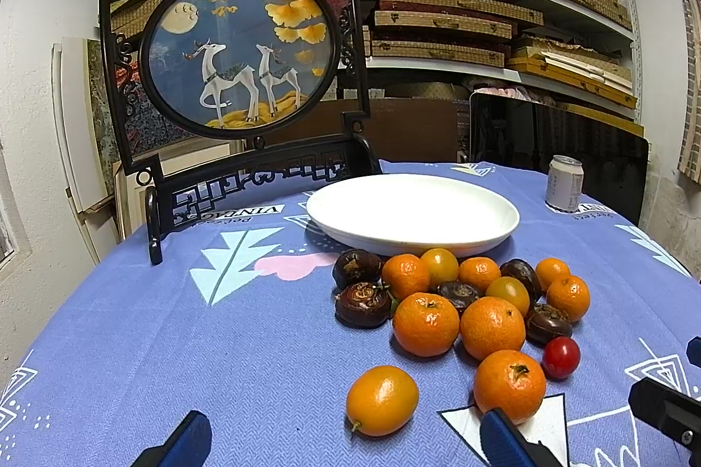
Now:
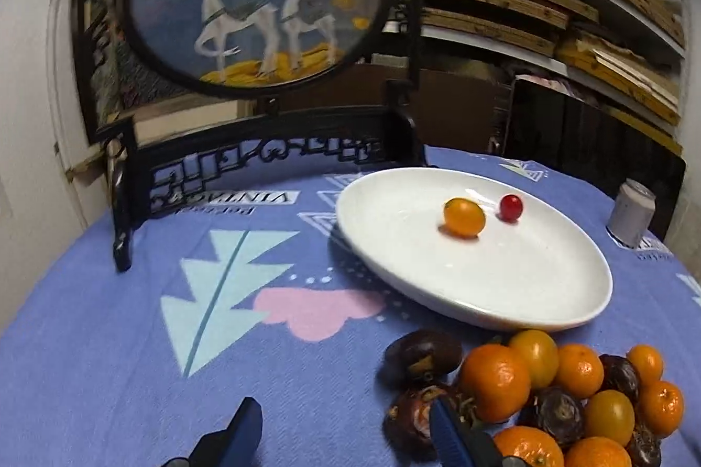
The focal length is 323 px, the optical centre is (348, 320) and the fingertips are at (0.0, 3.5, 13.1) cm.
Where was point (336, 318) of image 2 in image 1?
[308, 267]
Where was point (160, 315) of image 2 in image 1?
[190, 278]
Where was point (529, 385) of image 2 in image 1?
[429, 275]
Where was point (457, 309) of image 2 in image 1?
[385, 244]
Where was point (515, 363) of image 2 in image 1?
[416, 261]
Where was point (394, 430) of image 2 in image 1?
[339, 308]
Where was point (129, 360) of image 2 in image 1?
[168, 306]
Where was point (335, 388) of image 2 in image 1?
[306, 299]
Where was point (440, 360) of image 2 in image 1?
[364, 264]
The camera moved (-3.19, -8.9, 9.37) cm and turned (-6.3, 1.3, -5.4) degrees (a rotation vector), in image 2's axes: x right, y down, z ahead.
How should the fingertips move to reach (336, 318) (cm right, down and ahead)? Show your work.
In image 1: (308, 267)
Lens distortion: small
Without the rotation = (308, 267) rotated by (6.3, -1.3, 5.4) degrees = (306, 226)
Disparity in y = 226 - 318 = -92 px
Pixels from centre = 226 - 320 = -94 px
Depth = (focal length × move down - pixels from centre × move ahead) / disparity = (323 × (-8.9) - (-94) × 9.37) / (-92) = (-2874.7 - (-880.78)) / (-92) = -1993.92 / (-92) = 21.7 cm
Right of the camera = (x - centre x) × depth / focal length = (336 - 348) × 21.7 / 323 = -0.8 cm
Down from the camera = (y - centre y) × depth / focal length = (318 - 320) × 21.7 / 323 = -0.1 cm
From the fingertips = (right, down, depth) - fingertips = (-0.8, -0.1, 21.7) - (0.0, 3.5, 13.1) = (-0.8, -3.6, 8.6) cm
Between the fingers? no
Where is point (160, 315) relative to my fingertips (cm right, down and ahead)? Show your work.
In image 1: (190, 278)
Lens distortion: too large to triangulate
Depth by eye ≈ 20.8 cm
Right of the camera ≈ -13.8 cm
Down from the camera ≈ -0.4 cm
From the fingertips = (right, down, depth) - fingertips = (-13.8, -0.4, 20.8) - (0.0, 3.5, 13.1) = (-13.8, -3.9, 7.7) cm
Between the fingers? no
